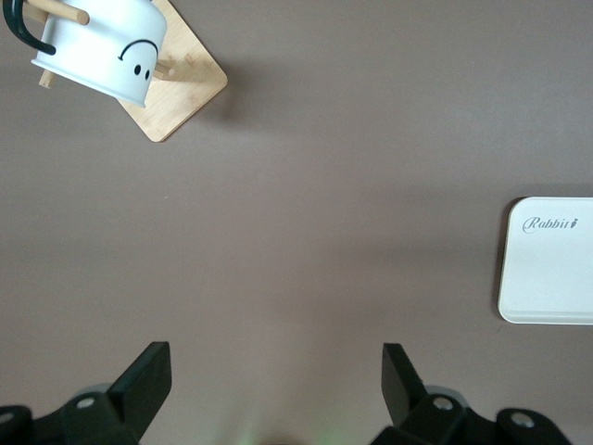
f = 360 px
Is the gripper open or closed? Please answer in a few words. The gripper is open.
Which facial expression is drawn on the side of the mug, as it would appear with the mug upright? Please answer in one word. Smile
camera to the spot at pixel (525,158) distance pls 57.5 centimetres.
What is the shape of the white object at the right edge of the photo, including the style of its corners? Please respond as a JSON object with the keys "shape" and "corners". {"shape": "rectangular", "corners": "rounded"}
